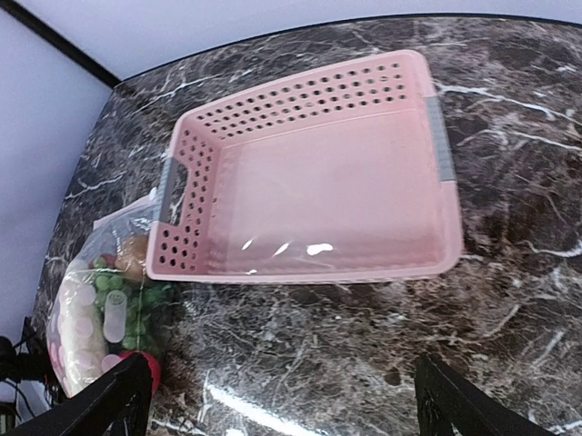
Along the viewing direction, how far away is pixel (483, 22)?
31 cm
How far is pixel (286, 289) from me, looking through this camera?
32 cm
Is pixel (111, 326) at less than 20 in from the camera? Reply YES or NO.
YES
